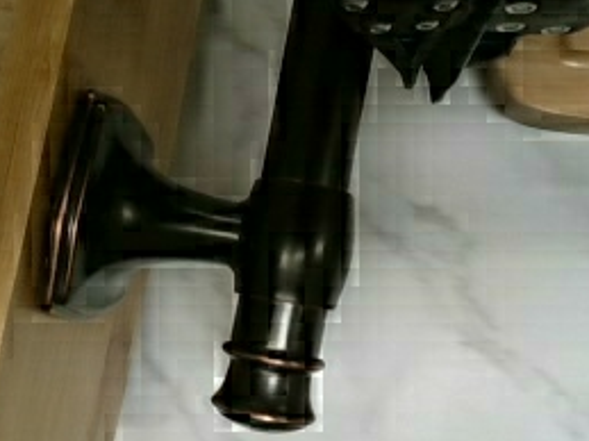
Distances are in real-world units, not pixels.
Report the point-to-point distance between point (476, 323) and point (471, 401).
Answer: Around 2.6 centimetres.
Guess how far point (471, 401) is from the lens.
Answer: Around 24.4 centimetres.
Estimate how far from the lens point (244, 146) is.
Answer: Around 25.8 centimetres.
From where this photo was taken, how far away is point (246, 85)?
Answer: Around 26.0 centimetres.
